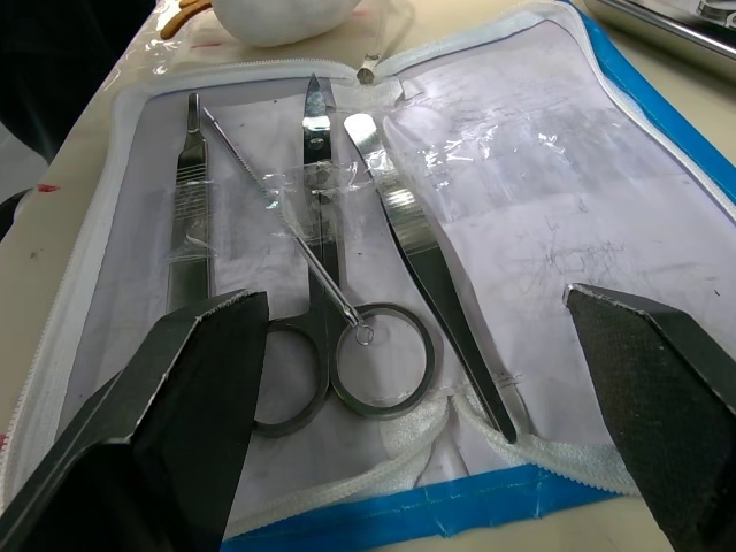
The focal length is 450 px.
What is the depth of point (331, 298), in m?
0.113
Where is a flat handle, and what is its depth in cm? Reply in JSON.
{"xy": [190, 230], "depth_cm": 13.3}
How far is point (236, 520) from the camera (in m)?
0.084
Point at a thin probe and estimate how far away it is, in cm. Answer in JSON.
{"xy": [319, 268], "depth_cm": 12.0}
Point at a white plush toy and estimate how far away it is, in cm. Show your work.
Location: (283, 17)
Edge pixels: (221, 24), (342, 24)
Size in the image = 342 - 221 = 121 px
Actual size ~ 5.3 cm
Depth = focal length * actual size / size in the image = 450 * 5.3 / 121 = 19.7 cm
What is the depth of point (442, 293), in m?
0.110
